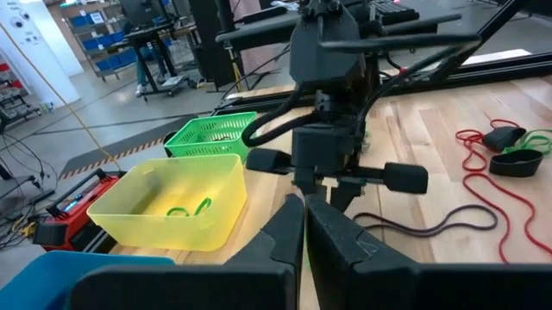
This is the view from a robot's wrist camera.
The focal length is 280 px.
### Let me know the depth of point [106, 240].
It's about 37.6 cm away.

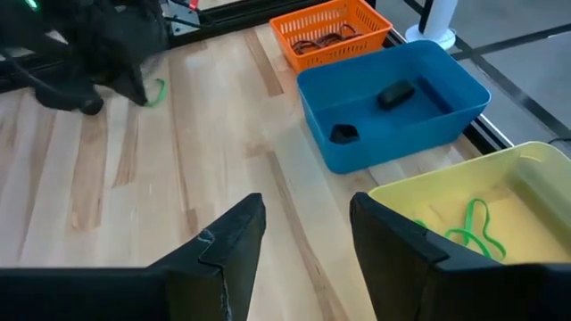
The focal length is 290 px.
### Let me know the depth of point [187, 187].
It's about 35.0 cm away.

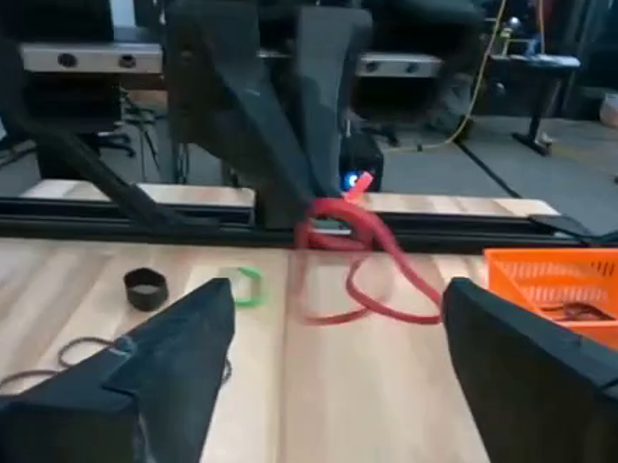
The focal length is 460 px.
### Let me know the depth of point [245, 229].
It's about 52.2 cm away.

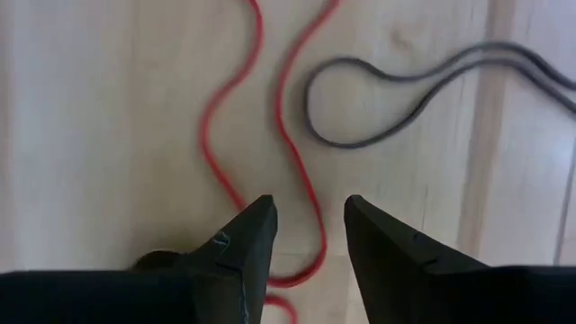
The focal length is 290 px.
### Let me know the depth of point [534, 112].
It's about 11.6 cm away.

